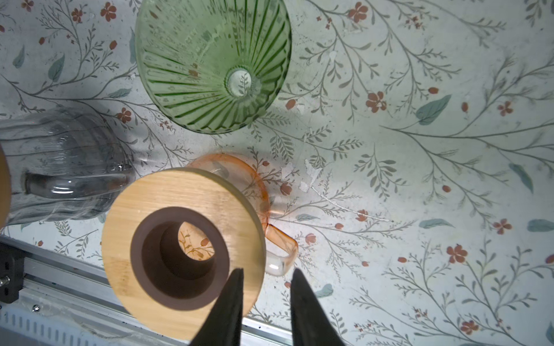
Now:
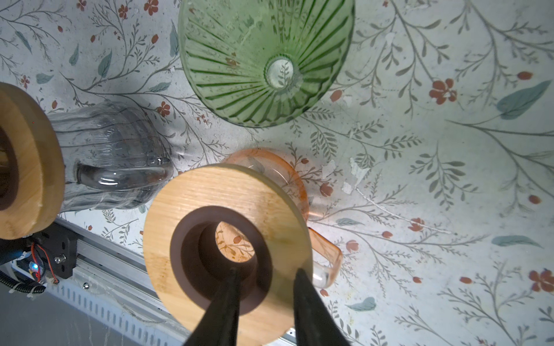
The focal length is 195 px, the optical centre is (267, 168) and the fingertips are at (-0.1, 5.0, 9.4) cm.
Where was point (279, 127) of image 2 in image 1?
[240, 132]
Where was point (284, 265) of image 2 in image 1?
[240, 256]
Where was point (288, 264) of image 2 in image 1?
[244, 255]
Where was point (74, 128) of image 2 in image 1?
[20, 136]
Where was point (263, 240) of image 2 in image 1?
[220, 235]
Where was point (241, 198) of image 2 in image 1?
[199, 198]
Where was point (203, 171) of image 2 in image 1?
[162, 175]
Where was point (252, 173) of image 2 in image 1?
[207, 175]
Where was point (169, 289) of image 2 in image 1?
[130, 291]
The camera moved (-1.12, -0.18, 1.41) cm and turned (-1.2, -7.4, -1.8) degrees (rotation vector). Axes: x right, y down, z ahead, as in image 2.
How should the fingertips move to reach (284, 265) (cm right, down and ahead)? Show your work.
In image 1: (240, 256)
Lens distortion: small
With the camera's turn undone = (240, 256) rotated by (1.2, 7.4, 1.8) degrees = (263, 250)
Disparity in x = 263 - 284 = -21 px
Pixels from centre = 263 - 267 = -4 px
Depth = (focal length · move right - pixels from centre · move ahead) / disparity = (195 · (-1.12) - (-4) · 1.41) / (-21) = (-218.4 - (-5.64)) / (-21) = -212.76 / (-21) = 10.1 cm
Right of the camera ≈ 0.9 cm
Down from the camera ≈ 4.7 cm
Offset = (right, down, depth) - fingertips = (0.9, 4.7, 10.1) - (-0.1, 5.0, 9.4) = (1.0, -0.3, 0.7) cm
Between the fingers? maybe
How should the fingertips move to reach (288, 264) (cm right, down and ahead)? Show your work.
In image 1: (244, 255)
Lens distortion: small
With the camera's turn undone = (244, 255) rotated by (1.2, 7.4, 1.8) degrees = (267, 249)
Disparity in x = 267 - 288 = -21 px
Pixels from centre = 267 - 267 = 0 px
Depth = (focal length · move right - pixels from centre · move ahead) / disparity = (195 · (-1.12) - 0 · 1.41) / (-21) = (-218.4 - 0) / (-21) = -218.4 / (-21) = 10.4 cm
Right of the camera ≈ 1.1 cm
Down from the camera ≈ 4.8 cm
Offset = (right, down, depth) - fingertips = (1.1, 4.8, 10.4) - (-0.1, 5.0, 9.4) = (1.2, -0.2, 1.0) cm
Between the fingers? maybe
